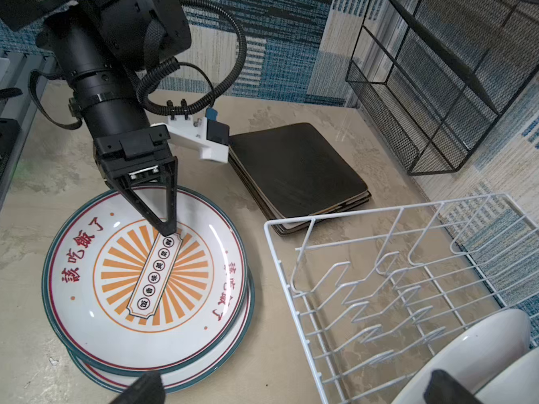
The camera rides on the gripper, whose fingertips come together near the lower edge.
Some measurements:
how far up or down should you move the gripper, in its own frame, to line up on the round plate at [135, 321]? Down 5 in.
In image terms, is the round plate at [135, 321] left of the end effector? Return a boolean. True
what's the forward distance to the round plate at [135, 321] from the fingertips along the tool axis 7 in.
